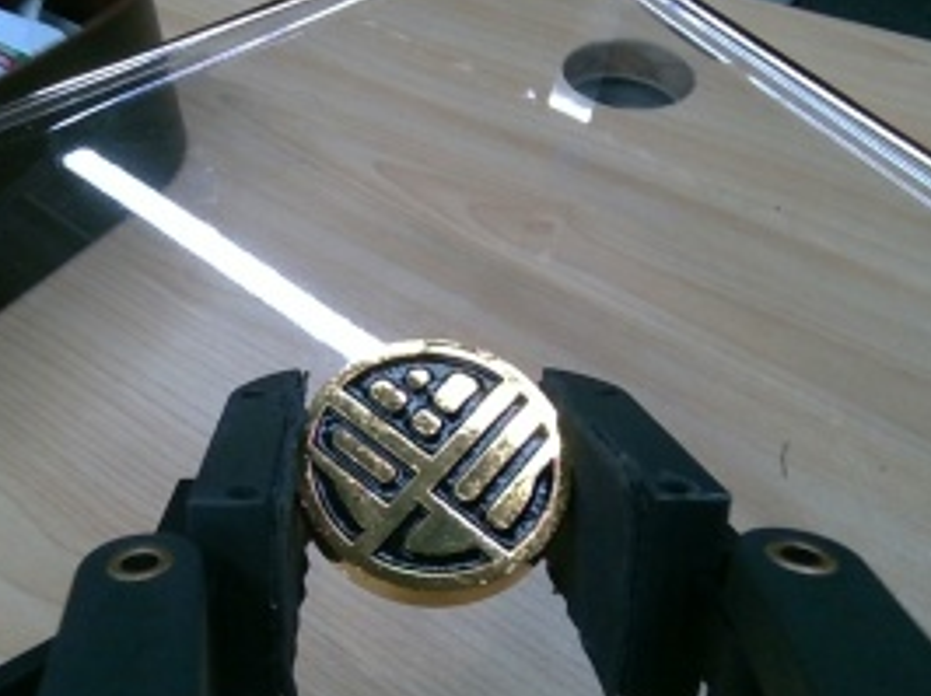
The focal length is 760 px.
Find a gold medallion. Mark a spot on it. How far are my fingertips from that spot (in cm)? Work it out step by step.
Where the fingertips would meet: pixel (415, 418), depth ≈ 11.2 cm
Gold medallion: pixel (432, 470), depth ≈ 8.0 cm
Ahead = object depth - fingertip depth = 8.0 - 11.2 = -3.2 cm
Right of the fingertips ≈ -0.1 cm
Down from the fingertips ≈ 0.4 cm
Distance = √(ahead² + right² + down²) = √((-3.2)² + (-0.1)² + 0.4²) = 3.2 cm
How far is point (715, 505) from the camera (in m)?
0.070
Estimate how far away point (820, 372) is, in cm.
20.4
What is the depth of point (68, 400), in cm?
20.9
